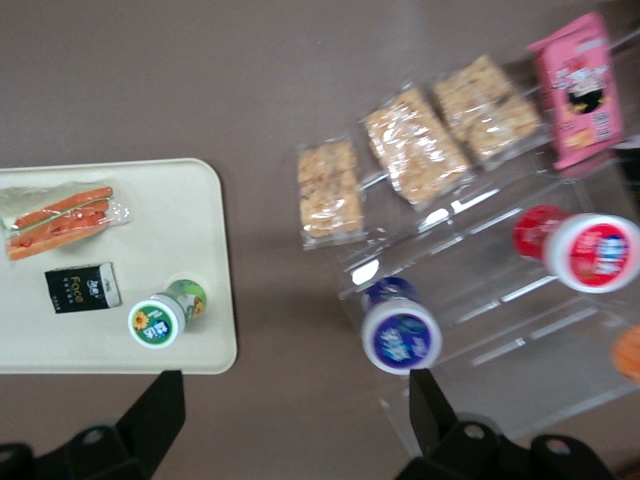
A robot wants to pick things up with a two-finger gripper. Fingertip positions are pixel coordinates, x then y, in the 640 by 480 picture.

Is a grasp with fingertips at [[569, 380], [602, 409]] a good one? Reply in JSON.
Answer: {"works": true}

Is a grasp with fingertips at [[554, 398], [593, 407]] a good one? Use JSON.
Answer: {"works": true}

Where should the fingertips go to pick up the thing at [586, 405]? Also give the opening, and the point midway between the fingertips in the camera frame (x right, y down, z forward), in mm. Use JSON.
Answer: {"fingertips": [[573, 427], [581, 374]], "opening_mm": 69, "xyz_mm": [291, 185, 439]}

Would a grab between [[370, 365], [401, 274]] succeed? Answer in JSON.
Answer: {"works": true}

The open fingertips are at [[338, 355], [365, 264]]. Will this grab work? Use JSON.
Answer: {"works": false, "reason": "slips"}

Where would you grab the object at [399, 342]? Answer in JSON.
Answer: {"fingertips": [[350, 333], [445, 312]]}

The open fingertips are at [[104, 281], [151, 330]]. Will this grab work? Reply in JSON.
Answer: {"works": false, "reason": "finger_hits_object"}

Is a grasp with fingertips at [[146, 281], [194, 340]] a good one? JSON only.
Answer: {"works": true}

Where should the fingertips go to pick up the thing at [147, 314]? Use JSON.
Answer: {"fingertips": [[145, 288], [188, 339]]}

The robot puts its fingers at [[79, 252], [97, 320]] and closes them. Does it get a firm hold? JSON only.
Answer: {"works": false, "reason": "blocked"}

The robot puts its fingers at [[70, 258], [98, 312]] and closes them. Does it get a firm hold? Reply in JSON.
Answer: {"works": false, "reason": "blocked"}

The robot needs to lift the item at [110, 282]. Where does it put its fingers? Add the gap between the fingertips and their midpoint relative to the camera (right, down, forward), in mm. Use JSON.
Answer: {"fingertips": [[80, 314], [110, 258]], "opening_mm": 89, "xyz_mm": [-285, 58, 477]}

